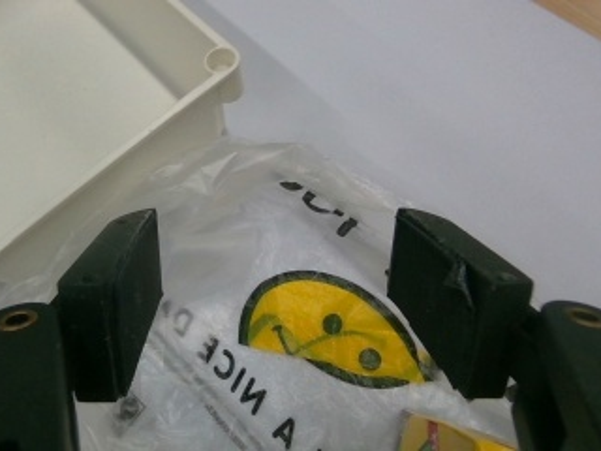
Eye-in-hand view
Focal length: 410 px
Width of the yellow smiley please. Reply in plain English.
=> 5 cm
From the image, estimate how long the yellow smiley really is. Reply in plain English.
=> About 10 cm.
